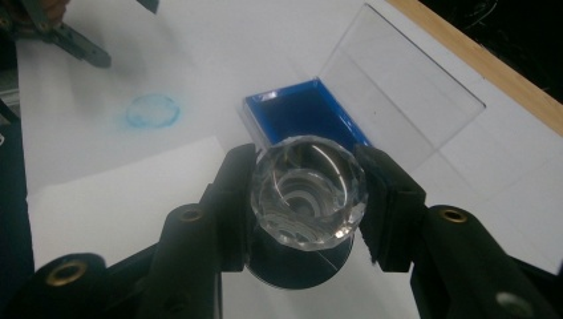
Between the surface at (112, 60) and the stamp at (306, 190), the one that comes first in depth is the stamp at (306, 190).
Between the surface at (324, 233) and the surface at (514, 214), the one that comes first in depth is the surface at (324, 233).
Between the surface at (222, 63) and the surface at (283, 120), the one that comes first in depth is the surface at (283, 120).
